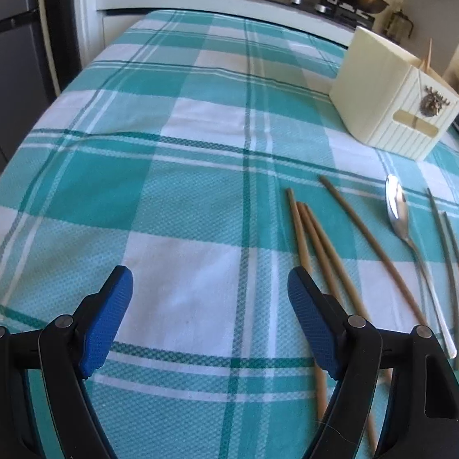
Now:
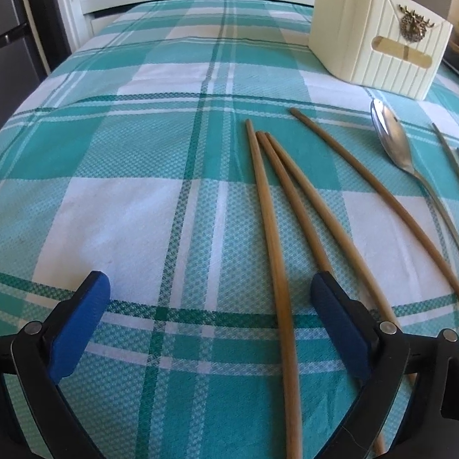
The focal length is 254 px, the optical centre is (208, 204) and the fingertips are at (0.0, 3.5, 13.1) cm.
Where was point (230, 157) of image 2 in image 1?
[278, 227]
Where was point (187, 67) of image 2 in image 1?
[225, 110]
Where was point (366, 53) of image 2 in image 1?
[386, 123]
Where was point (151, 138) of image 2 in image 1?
[206, 197]
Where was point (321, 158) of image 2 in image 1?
[344, 230]
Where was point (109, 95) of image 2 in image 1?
[153, 133]
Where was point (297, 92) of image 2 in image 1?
[324, 156]
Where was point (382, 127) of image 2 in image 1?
[393, 211]
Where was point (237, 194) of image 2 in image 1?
[285, 263]
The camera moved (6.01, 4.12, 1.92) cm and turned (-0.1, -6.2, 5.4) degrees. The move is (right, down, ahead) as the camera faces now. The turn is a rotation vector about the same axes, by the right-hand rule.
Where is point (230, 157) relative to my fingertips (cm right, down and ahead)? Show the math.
Match in image 1: (278, 227)
Lens distortion: small
Without the rotation = (278, 227) rotated by (0.1, 6.2, -5.4) degrees = (310, 219)
Parallax in x = 310 - 230 = 80 px
Pixels from centre = 310 - 208 = 102 px
Depth = (focal length * move right - pixels from centre * move ahead) / parallax = (254 * 6.01 - 102 * 1.92) / 80 = (1526.54 - 195.84) / 80 = 1330.7 / 80 = 16.6 cm
Right of the camera = (x - centre x) * depth / focal length = (230 - 208) * 16.6 / 254 = 1.4 cm
Down from the camera = (y - centre y) * depth / focal length = (157 - 204) * 16.6 / 254 = -3.1 cm
Offset = (right, down, depth) - fingertips = (1.4, -3.1, 16.6) - (0.0, 3.5, 13.1) = (1.4, -6.6, 3.5) cm
Would closing now pinch that exact spot? no
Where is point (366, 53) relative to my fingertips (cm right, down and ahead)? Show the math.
Match in image 1: (386, 123)
Lens distortion: significant, but it mostly cancels in the depth
Without the rotation = (386, 123) rotated by (0.1, 6.2, -5.4) degrees = (421, 96)
Parallax in x = 421 - 366 = 55 px
Pixels from centre = 421 - 208 = 213 px
Depth = (focal length * move right - pixels from centre * move ahead) / parallax = (254 * 6.01 - 213 * 1.92) / 55 = (1526.54 - 408.96) / 55 = 1117.58 / 55 = 20.3 cm
Right of the camera: about 17.4 cm
Down from the camera: about -16.6 cm
Offset = (right, down, depth) - fingertips = (17.4, -16.6, 20.3) - (0.0, 3.5, 13.1) = (17.4, -20.1, 7.2) cm
Would closing now pinch that exact spot? no
